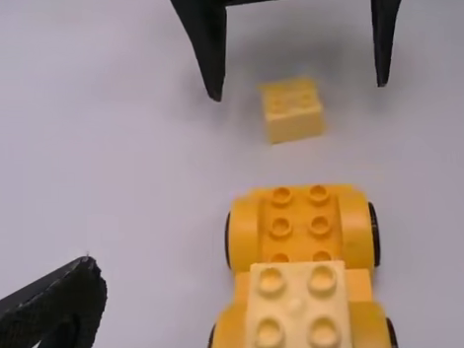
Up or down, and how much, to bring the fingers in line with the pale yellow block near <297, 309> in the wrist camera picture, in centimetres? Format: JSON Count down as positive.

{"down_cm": 2.5}

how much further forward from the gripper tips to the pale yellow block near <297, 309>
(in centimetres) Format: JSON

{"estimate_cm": 1.3}

